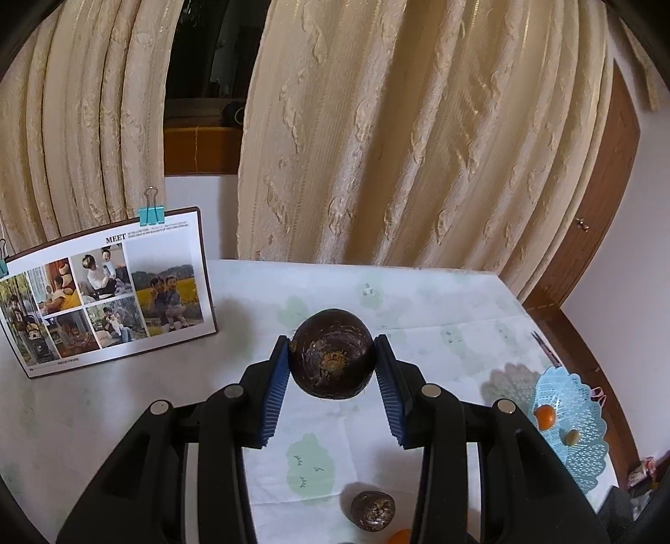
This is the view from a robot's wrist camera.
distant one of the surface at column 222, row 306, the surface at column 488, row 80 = The surface at column 488, row 80
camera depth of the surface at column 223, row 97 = 52.3 cm
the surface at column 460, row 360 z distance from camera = 31.3 cm
